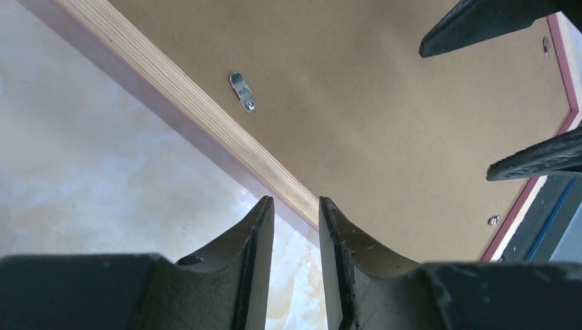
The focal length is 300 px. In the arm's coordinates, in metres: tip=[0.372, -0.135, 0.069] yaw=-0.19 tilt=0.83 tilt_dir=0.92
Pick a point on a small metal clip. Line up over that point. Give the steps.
Small metal clip: pixel (239, 85)
Going straight down, the gripper lands at: (270, 189)
Error right in the picture ~ -0.016 m
Error up in the picture ~ 0.061 m
Picture right, in the arm's axes = (cos(yaw), sin(yaw)) = (cos(-0.19), sin(-0.19)) = (0.982, -0.189)
Picture up, in the arm's axes = (-sin(yaw), cos(yaw)) = (0.189, 0.982)
Move = error right * picture right + error up * picture up = -0.016 * (0.982, -0.189) + 0.061 * (0.189, 0.982) = (-0.004, 0.063) m
Goal = tip + move = (0.372, -0.135) + (-0.004, 0.063) = (0.368, -0.072) m
Distance to move = sqrt((-0.004)**2 + 0.063**2) = 0.063 m
Lined up to begin with (within 0.02 m)? 0.063 >= 0.02, so no
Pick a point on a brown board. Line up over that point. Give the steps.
Brown board: pixel (386, 125)
Going straight down, the gripper lands at: (270, 189)
Error right in the picture ~ 0.107 m
Error up in the picture ~ 0.039 m
Picture right, in the arm's axes = (cos(yaw), sin(yaw)) = (cos(-0.19), sin(-0.19)) = (0.982, -0.189)
Picture up, in the arm's axes = (-sin(yaw), cos(yaw)) = (0.189, 0.982)
Move = error right * picture right + error up * picture up = 0.107 * (0.982, -0.189) + 0.039 * (0.189, 0.982) = (0.112, 0.018) m
Goal = tip + move = (0.372, -0.135) + (0.112, 0.018) = (0.484, -0.117) m
Distance to move = sqrt(0.112**2 + 0.018**2) = 0.113 m
Lined up to begin with (within 0.02 m)? 0.113 >= 0.02, so no
